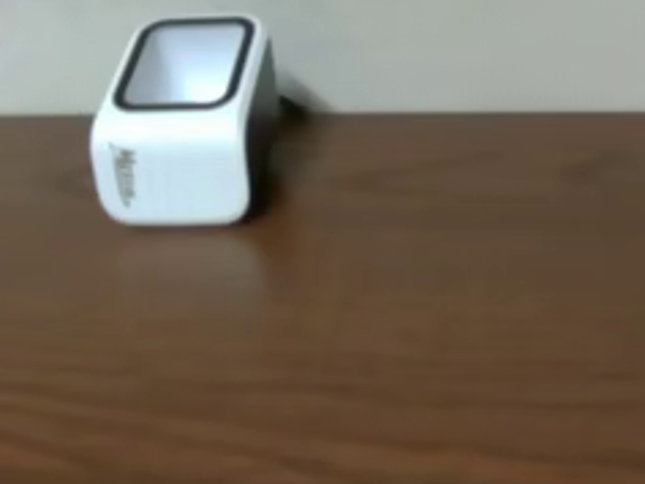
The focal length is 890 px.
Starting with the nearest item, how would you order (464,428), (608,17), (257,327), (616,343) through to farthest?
(464,428) → (616,343) → (257,327) → (608,17)

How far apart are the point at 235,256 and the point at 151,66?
0.133 meters

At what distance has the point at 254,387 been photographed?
1.273 feet

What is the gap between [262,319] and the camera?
1.419 ft

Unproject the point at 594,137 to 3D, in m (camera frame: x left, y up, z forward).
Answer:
(-0.178, 0.068, 0.560)

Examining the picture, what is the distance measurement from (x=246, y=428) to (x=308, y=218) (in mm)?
171

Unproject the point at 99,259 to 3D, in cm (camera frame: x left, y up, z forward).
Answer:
(11.9, -1.0, 49.9)

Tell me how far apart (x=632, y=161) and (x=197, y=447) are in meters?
0.318

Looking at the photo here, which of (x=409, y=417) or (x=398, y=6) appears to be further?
(x=398, y=6)

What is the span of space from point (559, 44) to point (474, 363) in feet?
0.925

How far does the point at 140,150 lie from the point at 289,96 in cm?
17.2

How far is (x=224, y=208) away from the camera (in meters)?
0.505

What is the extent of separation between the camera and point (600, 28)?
561 millimetres

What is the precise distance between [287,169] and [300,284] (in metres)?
0.135

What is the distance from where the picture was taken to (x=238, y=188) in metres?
0.498

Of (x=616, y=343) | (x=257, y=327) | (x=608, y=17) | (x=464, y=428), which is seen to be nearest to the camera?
(x=464, y=428)

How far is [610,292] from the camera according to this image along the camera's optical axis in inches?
16.24

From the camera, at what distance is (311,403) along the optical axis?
374 millimetres

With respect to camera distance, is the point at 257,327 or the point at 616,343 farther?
the point at 257,327

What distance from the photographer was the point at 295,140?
60.8 cm

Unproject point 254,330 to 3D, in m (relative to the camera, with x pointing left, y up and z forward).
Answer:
(0.031, -0.042, 0.424)

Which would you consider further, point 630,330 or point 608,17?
point 608,17

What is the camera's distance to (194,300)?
45.5cm
